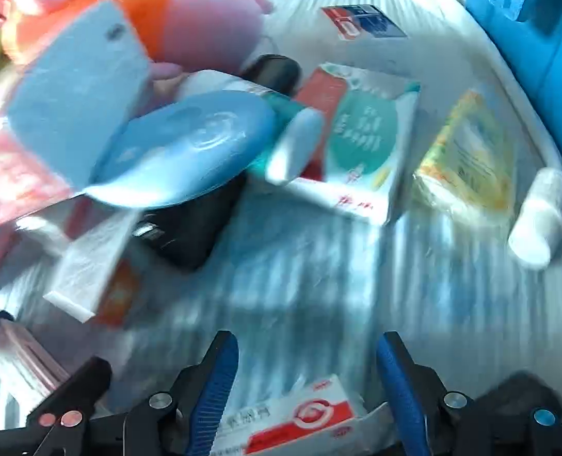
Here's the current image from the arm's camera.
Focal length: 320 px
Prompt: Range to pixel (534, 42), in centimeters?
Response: About 13.8 centimeters.

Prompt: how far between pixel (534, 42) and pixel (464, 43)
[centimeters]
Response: About 9.3 centimeters.

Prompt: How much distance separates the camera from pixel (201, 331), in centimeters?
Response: 13.1 centimeters from the camera.

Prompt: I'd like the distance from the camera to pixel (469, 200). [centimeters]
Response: Maybe 12.3 centimeters.

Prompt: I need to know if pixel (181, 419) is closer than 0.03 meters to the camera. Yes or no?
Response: No

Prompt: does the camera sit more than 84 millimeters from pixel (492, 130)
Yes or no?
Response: Yes

